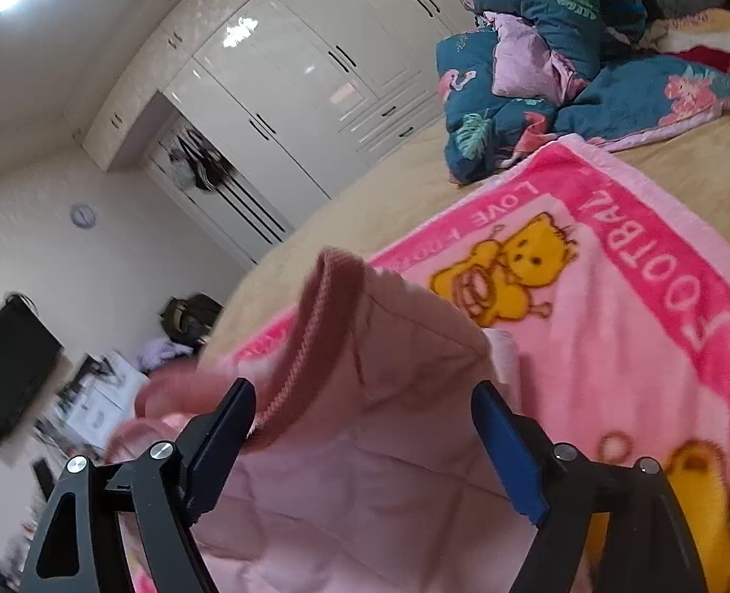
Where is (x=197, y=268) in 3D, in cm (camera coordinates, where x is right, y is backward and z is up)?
(-162.7, -288.2, 27.5)

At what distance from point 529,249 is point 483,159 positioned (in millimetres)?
337

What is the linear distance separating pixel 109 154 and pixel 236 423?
3.426m

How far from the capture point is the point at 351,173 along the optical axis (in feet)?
7.976

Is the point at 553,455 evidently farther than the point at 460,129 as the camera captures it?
No

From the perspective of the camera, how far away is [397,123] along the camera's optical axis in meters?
2.222

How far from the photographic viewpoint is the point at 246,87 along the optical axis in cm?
201.1

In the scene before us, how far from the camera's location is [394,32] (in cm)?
181.3

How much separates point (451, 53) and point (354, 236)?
24.51 inches

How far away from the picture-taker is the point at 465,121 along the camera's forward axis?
613 millimetres

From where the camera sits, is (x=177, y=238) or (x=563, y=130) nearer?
(x=563, y=130)

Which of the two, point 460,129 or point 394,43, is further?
point 394,43

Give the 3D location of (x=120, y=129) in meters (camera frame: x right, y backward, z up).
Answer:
(-2.200, -2.045, 1.509)

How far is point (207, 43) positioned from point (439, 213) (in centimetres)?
253.4

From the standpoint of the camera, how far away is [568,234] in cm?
34.5

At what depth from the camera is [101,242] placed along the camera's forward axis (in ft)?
6.474

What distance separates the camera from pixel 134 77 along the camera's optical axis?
5.922 ft

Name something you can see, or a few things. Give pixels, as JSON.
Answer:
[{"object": "bright pink plush blanket", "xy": [648, 290]}]
